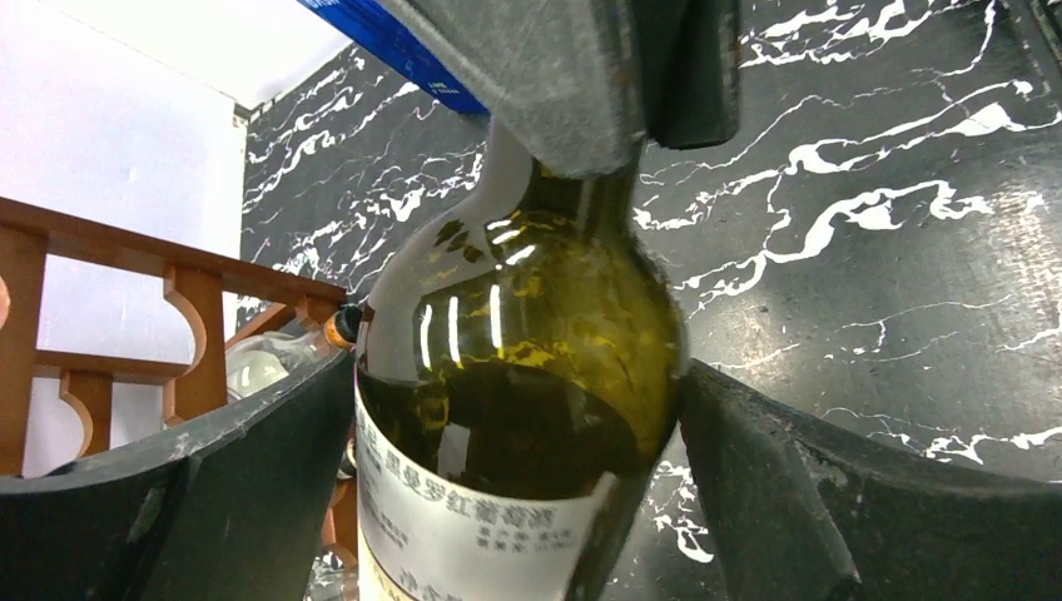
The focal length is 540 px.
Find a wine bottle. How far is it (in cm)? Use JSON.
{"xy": [521, 349], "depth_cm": 9.4}
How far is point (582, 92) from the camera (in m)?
0.069
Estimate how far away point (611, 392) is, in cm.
9.8
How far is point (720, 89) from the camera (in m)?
0.094
